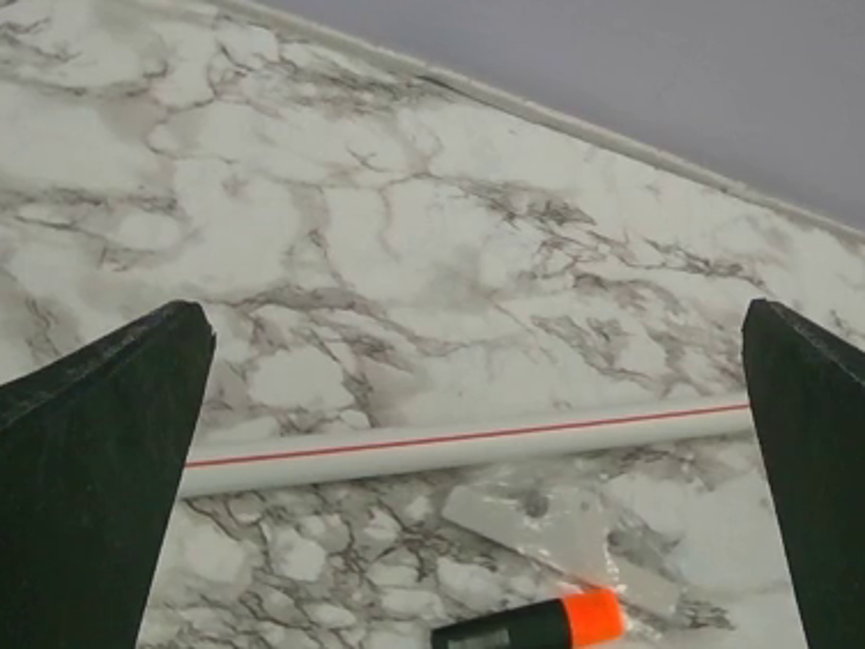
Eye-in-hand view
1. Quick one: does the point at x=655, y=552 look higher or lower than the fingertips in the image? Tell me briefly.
The point at x=655, y=552 is lower in the image.
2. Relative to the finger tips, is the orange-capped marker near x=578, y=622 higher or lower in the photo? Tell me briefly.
The orange-capped marker near x=578, y=622 is lower in the photo.
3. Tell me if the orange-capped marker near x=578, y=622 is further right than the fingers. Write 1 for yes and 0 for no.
1
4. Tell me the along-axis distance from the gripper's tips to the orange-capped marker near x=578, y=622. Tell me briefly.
About 59 mm along the axis.
